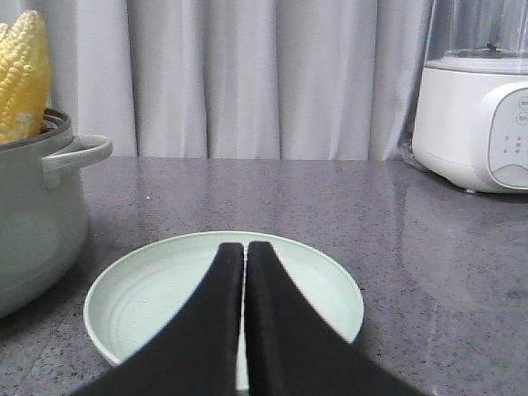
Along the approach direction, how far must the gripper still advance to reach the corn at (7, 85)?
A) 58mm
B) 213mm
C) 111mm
B)

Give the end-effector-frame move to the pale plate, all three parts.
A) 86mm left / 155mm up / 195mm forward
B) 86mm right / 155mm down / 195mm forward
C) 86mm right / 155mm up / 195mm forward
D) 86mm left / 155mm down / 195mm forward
D)

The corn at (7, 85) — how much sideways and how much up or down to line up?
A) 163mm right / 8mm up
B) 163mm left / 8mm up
B)

